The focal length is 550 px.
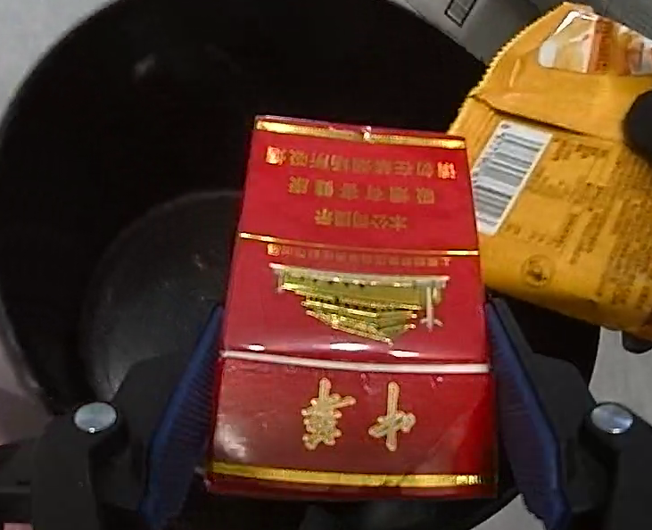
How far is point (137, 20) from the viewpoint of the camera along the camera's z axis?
0.187 metres

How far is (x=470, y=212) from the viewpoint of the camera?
0.416 ft

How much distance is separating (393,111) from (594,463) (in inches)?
8.66

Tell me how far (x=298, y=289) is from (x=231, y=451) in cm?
3.7

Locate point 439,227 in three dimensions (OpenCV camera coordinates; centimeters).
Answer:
(2.6, -0.8, 12.4)

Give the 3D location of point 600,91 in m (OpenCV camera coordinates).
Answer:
(0.083, -0.050, 0.144)

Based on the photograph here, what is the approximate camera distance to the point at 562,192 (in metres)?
0.138

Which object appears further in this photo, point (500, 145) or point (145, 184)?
point (145, 184)

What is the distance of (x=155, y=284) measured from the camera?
0.320m

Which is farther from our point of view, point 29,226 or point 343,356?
point 29,226

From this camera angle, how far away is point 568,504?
6.7cm

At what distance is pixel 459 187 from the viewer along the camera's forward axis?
5.10 inches

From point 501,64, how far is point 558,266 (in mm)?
77

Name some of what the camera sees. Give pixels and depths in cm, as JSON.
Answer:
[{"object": "black bin", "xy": [61, 138], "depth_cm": 18.6}, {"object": "red cigarette pack", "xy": [356, 317], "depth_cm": 11.3}]

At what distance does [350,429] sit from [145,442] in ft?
0.132

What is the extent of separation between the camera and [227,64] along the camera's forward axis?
24.1cm

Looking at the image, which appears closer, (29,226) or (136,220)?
(29,226)

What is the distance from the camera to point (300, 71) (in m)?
0.256
